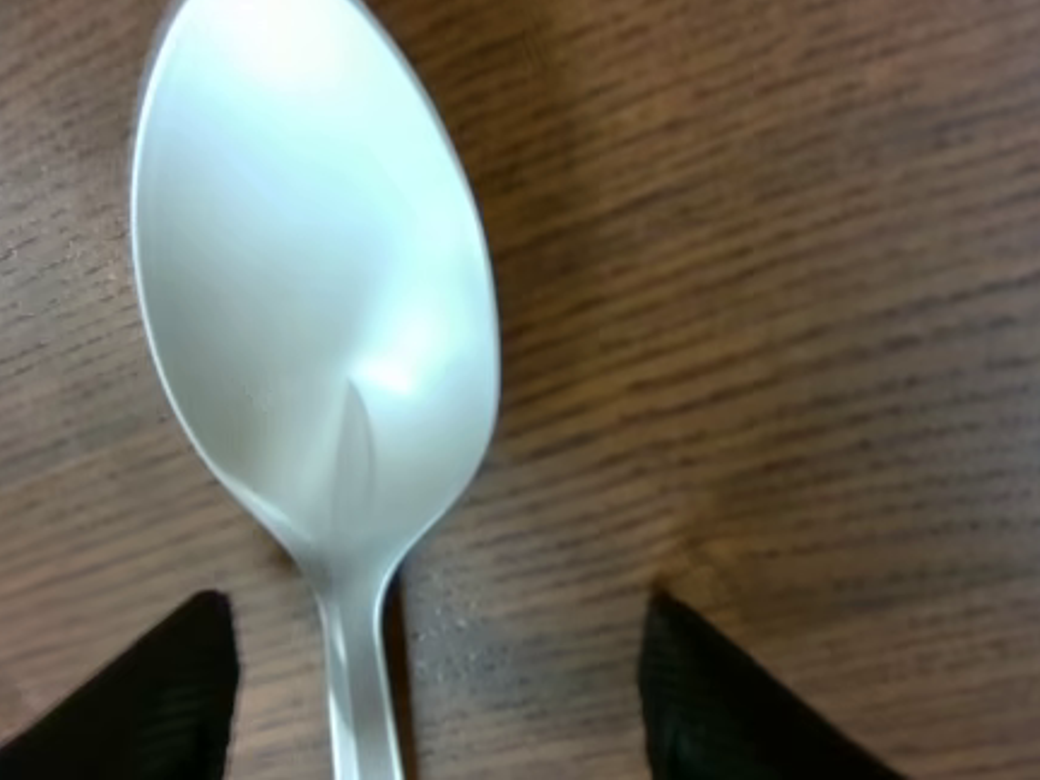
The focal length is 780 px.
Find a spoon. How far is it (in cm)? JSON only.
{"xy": [314, 278], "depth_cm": 8.0}
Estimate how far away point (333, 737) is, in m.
0.109
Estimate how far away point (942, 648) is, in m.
0.091
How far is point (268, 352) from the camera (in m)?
0.085
